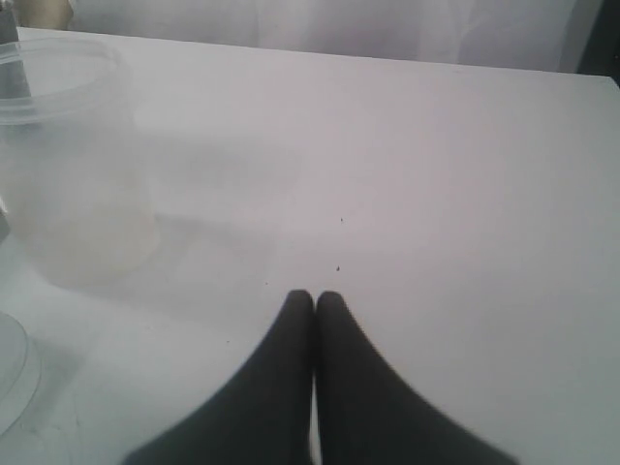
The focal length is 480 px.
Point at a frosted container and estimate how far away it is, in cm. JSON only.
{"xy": [74, 199], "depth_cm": 27.5}
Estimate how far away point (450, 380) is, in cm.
27.5
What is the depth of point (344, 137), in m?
0.51
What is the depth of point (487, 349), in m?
0.29
